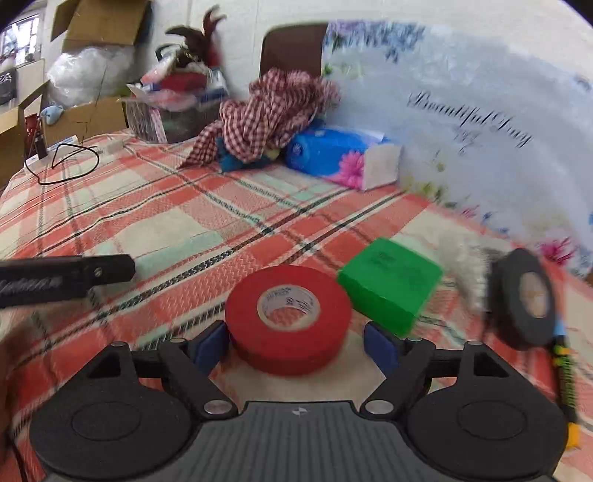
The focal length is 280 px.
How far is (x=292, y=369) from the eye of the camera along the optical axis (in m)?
0.13

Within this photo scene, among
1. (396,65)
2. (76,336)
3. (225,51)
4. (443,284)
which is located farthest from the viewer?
(225,51)

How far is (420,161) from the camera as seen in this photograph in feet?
1.10

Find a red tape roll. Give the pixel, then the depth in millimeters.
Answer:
(289, 315), 162 millimeters

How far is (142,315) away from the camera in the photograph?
15.2 cm

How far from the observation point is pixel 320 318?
14.6 cm

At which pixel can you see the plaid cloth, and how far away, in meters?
(156, 223), 0.240 meters

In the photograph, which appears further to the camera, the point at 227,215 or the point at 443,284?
the point at 227,215

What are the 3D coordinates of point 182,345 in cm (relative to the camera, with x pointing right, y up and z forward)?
(-4.2, -3.1, 8.7)

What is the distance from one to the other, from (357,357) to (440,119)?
31.5 centimetres

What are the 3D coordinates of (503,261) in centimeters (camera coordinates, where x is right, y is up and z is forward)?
(14.4, -0.2, 15.8)

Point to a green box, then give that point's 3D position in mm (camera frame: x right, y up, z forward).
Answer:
(389, 286), at (55, -17, 165)

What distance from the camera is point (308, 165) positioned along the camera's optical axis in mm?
350

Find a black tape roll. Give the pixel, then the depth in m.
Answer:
(523, 300), 0.141 m

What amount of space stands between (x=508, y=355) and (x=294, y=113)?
35.8 cm

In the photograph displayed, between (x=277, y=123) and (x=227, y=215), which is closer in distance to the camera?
(x=227, y=215)

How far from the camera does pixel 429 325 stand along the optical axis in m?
0.16

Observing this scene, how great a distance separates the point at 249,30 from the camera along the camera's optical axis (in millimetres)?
434

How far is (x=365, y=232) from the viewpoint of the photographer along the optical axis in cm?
24.2

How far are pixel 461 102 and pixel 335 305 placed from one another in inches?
12.09

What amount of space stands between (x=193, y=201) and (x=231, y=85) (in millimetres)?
432
